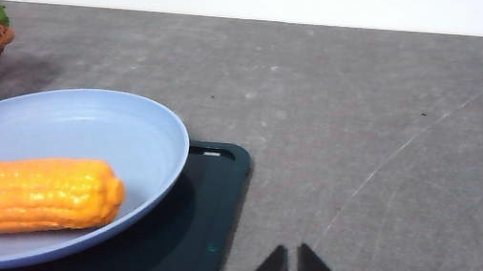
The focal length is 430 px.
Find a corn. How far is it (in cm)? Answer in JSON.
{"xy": [44, 197], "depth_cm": 25.0}
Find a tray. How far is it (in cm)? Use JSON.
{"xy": [182, 252], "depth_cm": 27.1}
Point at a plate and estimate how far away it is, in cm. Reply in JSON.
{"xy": [121, 131], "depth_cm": 37.1}
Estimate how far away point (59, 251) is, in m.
0.236
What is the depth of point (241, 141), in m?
0.389
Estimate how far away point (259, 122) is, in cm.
41.9
